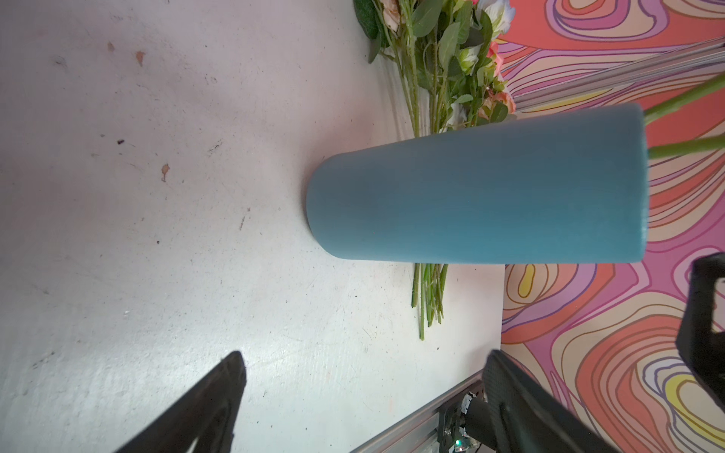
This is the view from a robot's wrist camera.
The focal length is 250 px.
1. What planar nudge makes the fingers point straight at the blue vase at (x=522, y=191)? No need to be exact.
Shift 0.08 metres to the right and 0.05 metres up.
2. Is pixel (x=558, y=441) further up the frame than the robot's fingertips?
No.
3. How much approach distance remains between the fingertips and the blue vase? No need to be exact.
0.05 metres from the fingertips.
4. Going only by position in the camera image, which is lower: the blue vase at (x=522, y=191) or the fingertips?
The fingertips are lower in the camera image.
